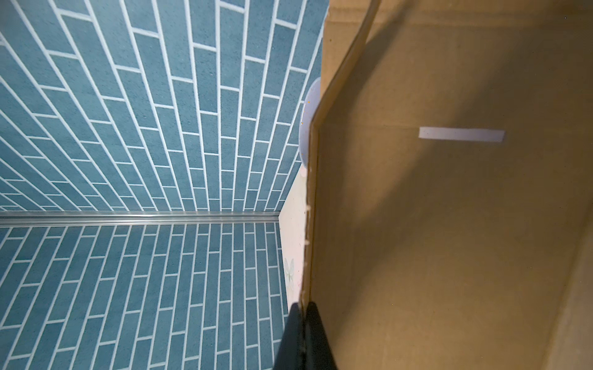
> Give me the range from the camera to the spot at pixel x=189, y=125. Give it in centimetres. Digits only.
46
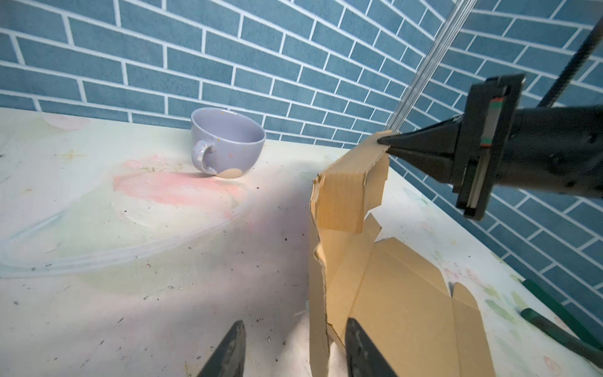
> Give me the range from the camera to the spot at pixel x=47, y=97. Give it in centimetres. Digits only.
36
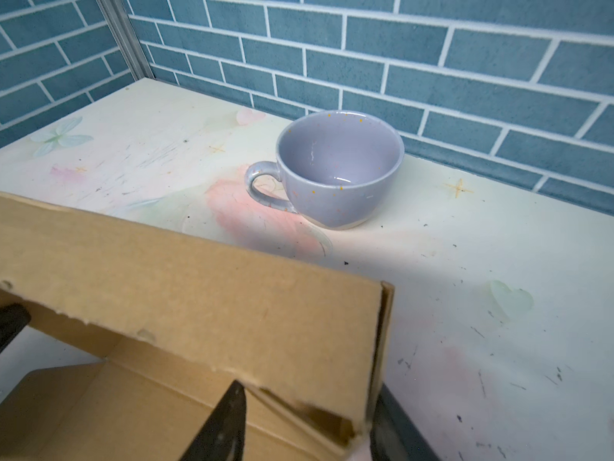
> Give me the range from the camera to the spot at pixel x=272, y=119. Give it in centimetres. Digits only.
44
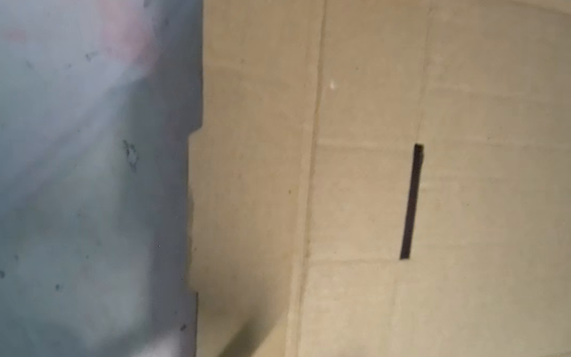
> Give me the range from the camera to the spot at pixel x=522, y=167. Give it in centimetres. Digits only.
16
